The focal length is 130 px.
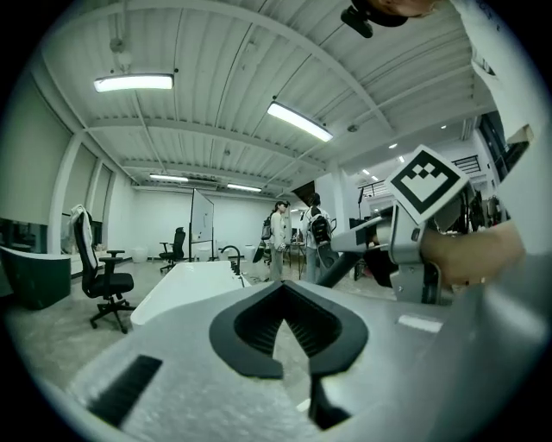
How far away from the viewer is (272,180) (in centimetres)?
450.7

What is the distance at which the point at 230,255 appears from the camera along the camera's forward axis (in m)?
4.906

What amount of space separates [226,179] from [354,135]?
4.105 metres

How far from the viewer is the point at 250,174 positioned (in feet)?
13.462

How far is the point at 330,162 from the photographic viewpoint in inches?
126.25

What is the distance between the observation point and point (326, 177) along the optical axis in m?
3.657

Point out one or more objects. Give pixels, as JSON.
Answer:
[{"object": "tub", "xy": [186, 284]}]

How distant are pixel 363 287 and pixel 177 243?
171.85 inches

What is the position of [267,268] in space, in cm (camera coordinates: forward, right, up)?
(358.8, -40.2, -143.4)

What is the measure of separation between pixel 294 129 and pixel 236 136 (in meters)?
1.123

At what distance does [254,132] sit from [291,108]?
0.889 meters

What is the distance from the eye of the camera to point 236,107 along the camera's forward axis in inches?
64.67

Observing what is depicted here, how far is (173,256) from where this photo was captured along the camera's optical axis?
9.050ft

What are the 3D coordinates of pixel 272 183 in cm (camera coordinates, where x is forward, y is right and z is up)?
(448.2, -34.0, 125.8)

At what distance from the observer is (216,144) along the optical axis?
2507mm

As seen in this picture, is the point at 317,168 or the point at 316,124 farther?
the point at 317,168

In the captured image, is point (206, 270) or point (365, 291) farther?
point (365, 291)

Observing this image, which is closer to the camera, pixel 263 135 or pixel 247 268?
pixel 263 135
